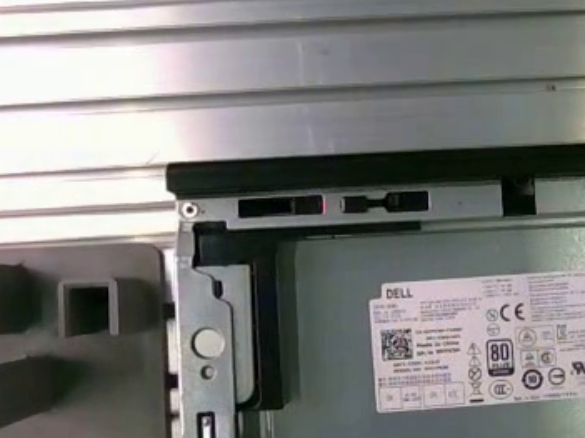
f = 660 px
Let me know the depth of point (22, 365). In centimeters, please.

35.6 centimeters

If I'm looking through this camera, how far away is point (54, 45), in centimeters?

40.5 centimeters

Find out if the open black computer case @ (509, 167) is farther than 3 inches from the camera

yep

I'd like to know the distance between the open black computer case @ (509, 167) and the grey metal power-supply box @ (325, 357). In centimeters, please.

8.5 centimeters

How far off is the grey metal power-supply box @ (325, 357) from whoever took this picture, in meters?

0.214 meters

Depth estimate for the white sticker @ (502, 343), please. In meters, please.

0.209 meters

